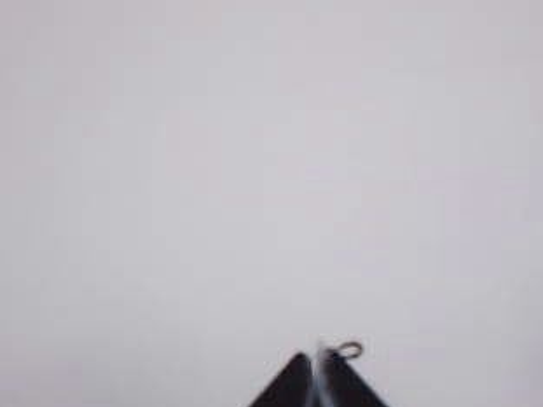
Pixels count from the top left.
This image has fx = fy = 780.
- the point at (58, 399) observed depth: 87.4 centimeters
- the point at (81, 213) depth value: 81.9 centimeters
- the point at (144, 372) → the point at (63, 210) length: 19.4 centimeters
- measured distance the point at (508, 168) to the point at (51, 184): 45.9 centimeters
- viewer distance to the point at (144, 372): 85.6 centimeters
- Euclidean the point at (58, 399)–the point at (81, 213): 21.4 centimeters
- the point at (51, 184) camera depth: 81.4 centimeters
